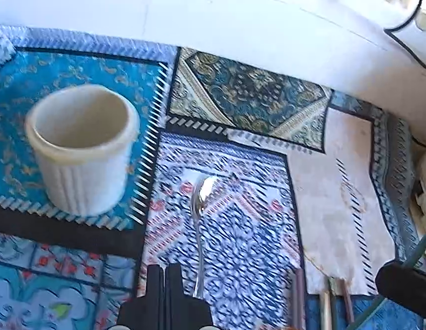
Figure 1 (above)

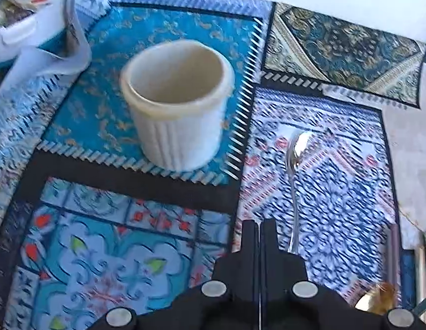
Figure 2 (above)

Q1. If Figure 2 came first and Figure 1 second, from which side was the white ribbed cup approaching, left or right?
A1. right

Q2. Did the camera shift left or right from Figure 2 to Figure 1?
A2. right

